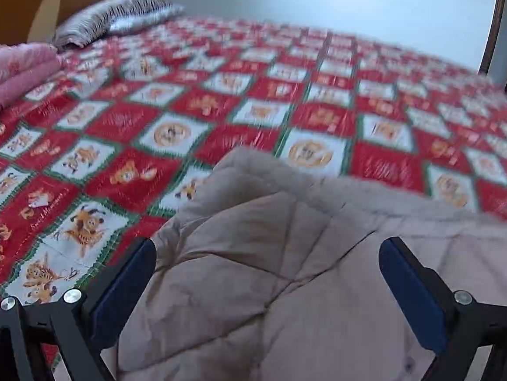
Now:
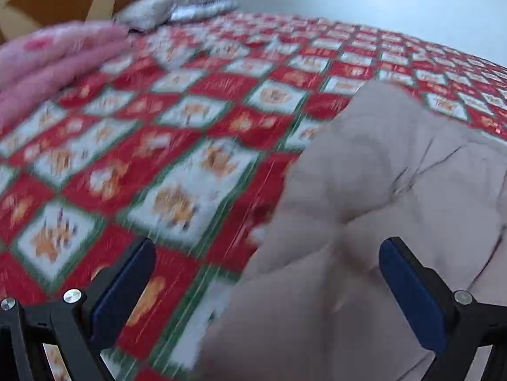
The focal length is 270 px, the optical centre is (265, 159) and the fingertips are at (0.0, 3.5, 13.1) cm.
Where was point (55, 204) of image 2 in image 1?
out of view
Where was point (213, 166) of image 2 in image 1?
[80, 236]
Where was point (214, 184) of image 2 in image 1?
[76, 260]
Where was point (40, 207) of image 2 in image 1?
out of view
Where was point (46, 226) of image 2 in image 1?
out of view
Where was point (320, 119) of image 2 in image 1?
[211, 165]
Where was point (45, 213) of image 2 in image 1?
out of view
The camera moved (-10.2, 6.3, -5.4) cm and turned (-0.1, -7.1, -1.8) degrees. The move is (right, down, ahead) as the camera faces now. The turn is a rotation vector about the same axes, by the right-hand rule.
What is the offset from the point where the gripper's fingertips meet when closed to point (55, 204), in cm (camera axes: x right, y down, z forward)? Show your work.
Match in image 1: out of view, so can't triangulate
Depth by eye ≈ 22.2 cm
Right of the camera ≈ -22.7 cm
Down from the camera ≈ 4.8 cm
From the fingertips = (right, down, depth) − fingertips = (-22.7, 4.8, 22.2) − (0.0, 3.5, 13.1) = (-22.7, 1.3, 9.1) cm
If I closed now, would that point be between the fingertips? no
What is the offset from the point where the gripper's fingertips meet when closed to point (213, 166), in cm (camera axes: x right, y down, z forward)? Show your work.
Match in image 1: (80, 236)
Lens distortion: too large to triangulate
Depth by eye ≈ 28.8 cm
Right of the camera = (x − centre x) × depth ÷ focal length = (213 − 265) × 28.8 ÷ 270 = -5.5 cm
Down from the camera = (y − centre y) × depth ÷ focal length = (166 − 159) × 28.8 ÷ 270 = 0.7 cm
From the fingertips = (right, down, depth) − fingertips = (-5.5, 0.7, 28.8) − (0.0, 3.5, 13.1) = (-5.5, -2.8, 15.7) cm
If I closed now, would that point be between the fingertips? no
